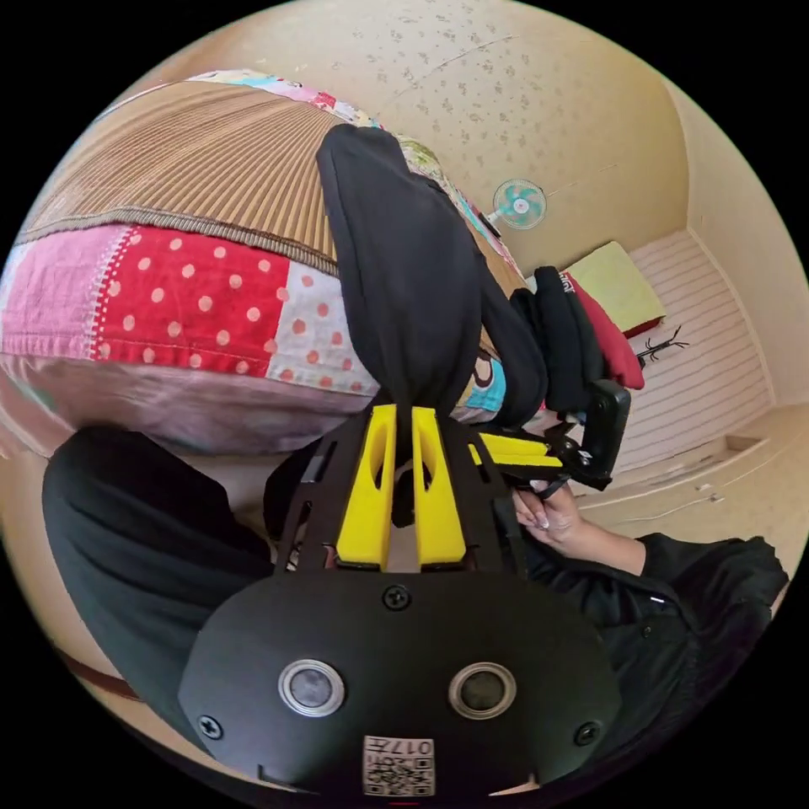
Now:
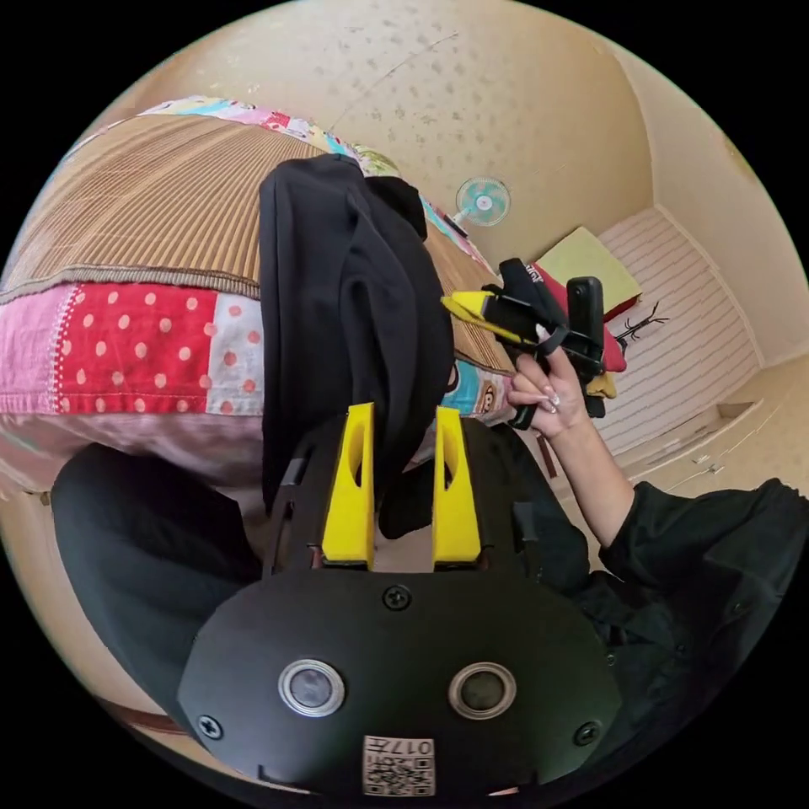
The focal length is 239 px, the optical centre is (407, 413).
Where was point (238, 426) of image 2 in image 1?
[291, 396]
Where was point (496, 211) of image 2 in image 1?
[532, 216]
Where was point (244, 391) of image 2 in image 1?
[307, 361]
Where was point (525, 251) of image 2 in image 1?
[554, 259]
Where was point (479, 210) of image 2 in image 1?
[516, 212]
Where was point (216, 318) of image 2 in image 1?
[288, 284]
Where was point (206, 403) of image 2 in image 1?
[267, 367]
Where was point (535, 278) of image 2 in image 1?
[567, 288]
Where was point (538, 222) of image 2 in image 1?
[571, 232]
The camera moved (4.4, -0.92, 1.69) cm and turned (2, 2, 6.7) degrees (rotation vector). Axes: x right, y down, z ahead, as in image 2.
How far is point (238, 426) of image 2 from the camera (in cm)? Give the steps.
In image 1: (291, 396)
Lens distortion: too large to triangulate
Depth ≈ 20.0 cm
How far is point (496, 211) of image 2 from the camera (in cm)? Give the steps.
In image 1: (532, 216)
Lens distortion: too large to triangulate
Depth ≈ 143.6 cm
